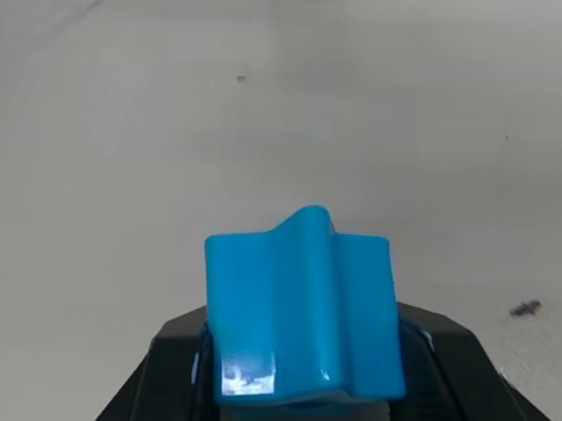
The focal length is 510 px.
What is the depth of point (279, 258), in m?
0.08
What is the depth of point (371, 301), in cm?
8.2
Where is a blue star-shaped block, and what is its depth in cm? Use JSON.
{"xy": [303, 307], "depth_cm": 7.5}
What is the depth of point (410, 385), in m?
0.08
